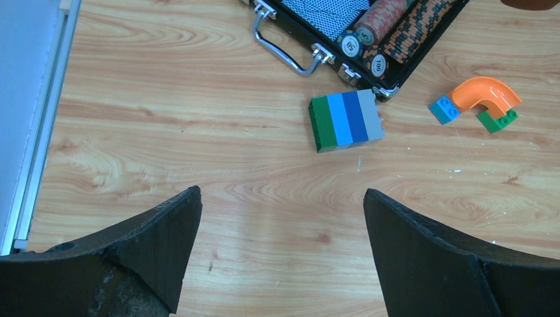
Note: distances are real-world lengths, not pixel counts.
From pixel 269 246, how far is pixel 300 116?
16.7 centimetres

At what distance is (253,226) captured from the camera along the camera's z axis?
0.34 metres

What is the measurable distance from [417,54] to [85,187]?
44.5cm

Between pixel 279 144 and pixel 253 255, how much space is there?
0.456 feet

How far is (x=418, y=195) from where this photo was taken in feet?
1.19

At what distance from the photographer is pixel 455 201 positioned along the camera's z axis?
364 mm

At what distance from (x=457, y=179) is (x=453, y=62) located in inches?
6.58

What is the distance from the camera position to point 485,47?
0.41m

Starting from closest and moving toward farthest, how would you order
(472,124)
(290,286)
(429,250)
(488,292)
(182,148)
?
(488,292) → (429,250) → (290,286) → (182,148) → (472,124)

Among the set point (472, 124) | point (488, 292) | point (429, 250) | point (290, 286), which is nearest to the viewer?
point (488, 292)

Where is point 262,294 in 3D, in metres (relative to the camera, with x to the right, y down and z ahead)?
(-0.026, 0.155, 0.331)

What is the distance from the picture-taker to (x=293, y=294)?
33.3 cm

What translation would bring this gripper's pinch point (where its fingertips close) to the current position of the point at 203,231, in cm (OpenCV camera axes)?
(-9.7, 6.7, 19.1)

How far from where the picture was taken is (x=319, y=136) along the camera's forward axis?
0.34 m

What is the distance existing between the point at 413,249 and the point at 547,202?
1.349 feet

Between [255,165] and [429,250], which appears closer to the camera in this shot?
[429,250]

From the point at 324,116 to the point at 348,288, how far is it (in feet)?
0.68

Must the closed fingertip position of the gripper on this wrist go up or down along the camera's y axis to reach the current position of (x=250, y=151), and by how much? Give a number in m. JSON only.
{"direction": "up", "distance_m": 0.029}

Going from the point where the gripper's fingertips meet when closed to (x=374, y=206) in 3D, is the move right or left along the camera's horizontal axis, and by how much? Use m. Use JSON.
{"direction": "right", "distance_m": 0.043}

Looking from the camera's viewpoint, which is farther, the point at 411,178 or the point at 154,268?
the point at 411,178

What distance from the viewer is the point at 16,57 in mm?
370

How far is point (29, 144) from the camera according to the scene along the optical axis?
39.3 cm

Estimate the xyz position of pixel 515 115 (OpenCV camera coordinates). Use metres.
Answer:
(0.299, -0.059, 0.367)

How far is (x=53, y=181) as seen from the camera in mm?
340

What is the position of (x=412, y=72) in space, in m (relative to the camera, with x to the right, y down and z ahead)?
(0.177, -0.123, 0.394)

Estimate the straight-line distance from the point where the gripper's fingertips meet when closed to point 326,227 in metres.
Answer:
0.22
